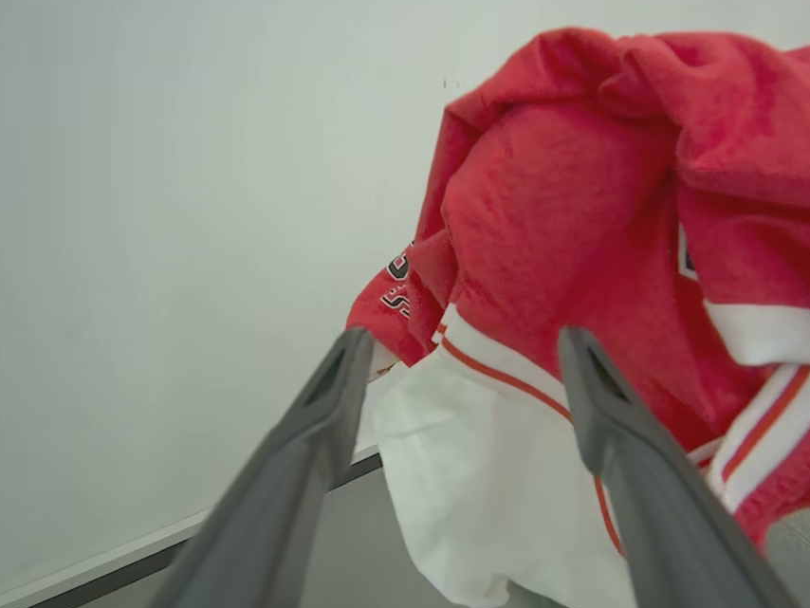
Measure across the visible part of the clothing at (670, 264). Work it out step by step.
Actual size ≈ 14.2 cm
Edge pixels: (556, 30), (792, 514)
Apparent size = √((792 − 556)² + (514 − 30)²) = 538 px
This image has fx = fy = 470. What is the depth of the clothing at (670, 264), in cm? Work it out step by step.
Depth = focal length × actual size / apparent size = 470 × 14.2 / 538 = 12.4 cm
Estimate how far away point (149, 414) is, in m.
0.48
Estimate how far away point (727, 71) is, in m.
0.11
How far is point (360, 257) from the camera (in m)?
0.56
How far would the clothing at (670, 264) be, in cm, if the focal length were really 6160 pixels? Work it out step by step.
Depth = focal length × actual size / apparent size = 6160 × 14.2 / 538 = 162.6 cm
